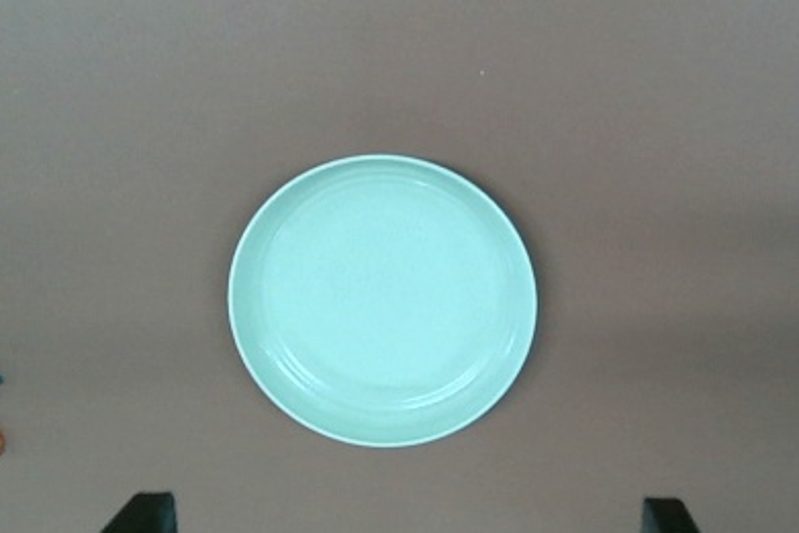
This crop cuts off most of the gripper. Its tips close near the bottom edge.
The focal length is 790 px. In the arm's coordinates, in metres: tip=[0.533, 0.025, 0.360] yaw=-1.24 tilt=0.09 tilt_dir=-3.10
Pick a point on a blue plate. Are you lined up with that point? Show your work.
Blue plate: at (379, 280)
Where the gripper would land: (460, 207)
Gap right in the picture ≈ -0.055 m
Gap up in the picture ≈ -0.051 m
Picture right, in the arm's axes = (cos(yaw), sin(yaw)) = (cos(-1.24), sin(-1.24)) = (0.325, -0.946)
Picture up, in the arm's axes = (-sin(yaw), cos(yaw)) = (0.946, 0.325)
Move = gap right · picture right + gap up · picture up = -0.055 · (0.325, -0.946) + (-0.051) · (0.946, 0.325) = (-0.066, 0.035) m
New position = tip + move = (0.533, 0.025) + (-0.066, 0.035) = (0.467, 0.060) m
Length of the move = √((-0.066)² + 0.035²) = 0.075 m
Lined up (within 0.02 m)? 0.075 ≥ 0.02, so no
